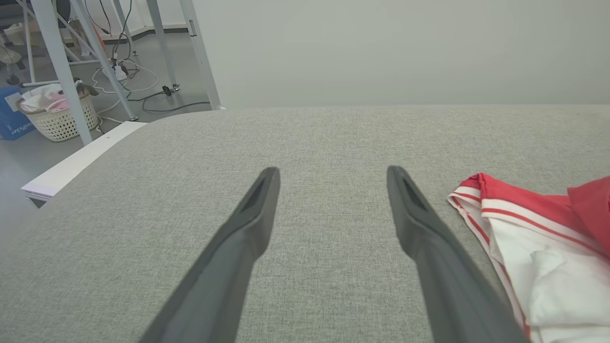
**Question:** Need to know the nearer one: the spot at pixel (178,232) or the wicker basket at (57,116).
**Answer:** The spot at pixel (178,232).

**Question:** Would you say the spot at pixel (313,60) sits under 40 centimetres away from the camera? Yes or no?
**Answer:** No.

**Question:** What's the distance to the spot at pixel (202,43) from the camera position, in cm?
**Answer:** Its depth is about 63.0 centimetres.

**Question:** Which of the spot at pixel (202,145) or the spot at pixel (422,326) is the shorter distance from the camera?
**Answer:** Going with the spot at pixel (422,326).

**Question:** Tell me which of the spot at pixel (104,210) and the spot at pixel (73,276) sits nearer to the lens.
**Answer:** The spot at pixel (73,276), I think.

